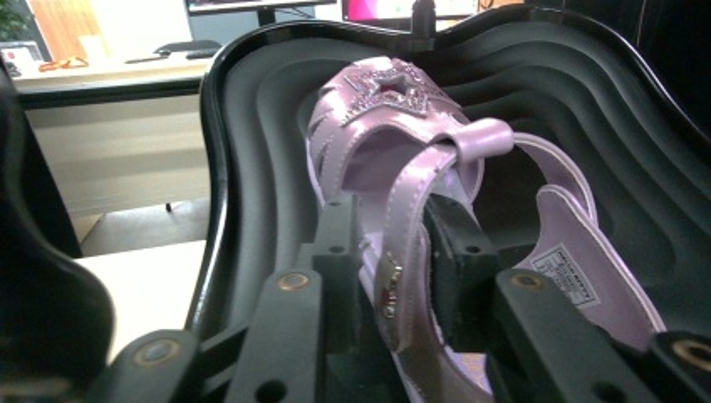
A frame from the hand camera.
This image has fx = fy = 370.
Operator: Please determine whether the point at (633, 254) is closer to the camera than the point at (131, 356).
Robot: No.
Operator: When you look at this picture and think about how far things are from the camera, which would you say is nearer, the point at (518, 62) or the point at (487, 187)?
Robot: The point at (487, 187).
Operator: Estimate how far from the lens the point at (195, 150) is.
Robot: 126.1 centimeters.
